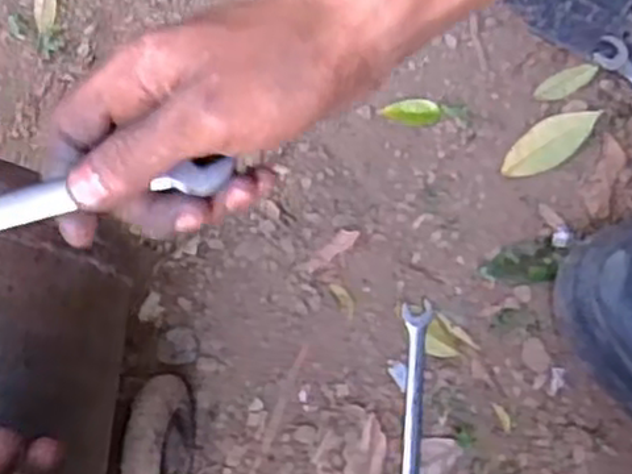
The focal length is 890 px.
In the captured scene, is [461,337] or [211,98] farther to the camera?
[461,337]

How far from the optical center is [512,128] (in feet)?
2.241

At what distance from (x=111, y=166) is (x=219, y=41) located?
58 mm

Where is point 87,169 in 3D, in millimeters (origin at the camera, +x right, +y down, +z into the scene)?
(-81, -24, 312)

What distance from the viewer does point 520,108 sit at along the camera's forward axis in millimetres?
685

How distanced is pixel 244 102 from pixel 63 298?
6.27 inches

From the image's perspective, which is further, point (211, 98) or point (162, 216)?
point (162, 216)

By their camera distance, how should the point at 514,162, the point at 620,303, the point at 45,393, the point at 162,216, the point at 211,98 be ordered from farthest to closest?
the point at 514,162
the point at 620,303
the point at 45,393
the point at 162,216
the point at 211,98

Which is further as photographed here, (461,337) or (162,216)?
(461,337)

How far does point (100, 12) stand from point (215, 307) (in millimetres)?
247

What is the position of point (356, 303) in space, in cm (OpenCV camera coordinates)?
(2.8, 4.8, 65.0)

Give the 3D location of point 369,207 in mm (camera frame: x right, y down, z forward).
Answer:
(39, -22, 665)

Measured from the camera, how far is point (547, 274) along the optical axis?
0.656 metres

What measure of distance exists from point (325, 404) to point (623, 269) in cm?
21.8

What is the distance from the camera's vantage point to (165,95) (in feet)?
1.003

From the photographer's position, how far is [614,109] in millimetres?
679

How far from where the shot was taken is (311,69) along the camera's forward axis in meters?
0.300

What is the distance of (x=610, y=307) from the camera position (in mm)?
590

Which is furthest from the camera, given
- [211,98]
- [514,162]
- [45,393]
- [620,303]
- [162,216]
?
[514,162]

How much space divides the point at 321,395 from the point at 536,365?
6.00 inches

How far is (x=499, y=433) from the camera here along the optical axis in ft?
2.065

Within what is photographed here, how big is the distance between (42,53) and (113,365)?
1.100 feet

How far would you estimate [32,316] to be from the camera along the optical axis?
1.265 ft
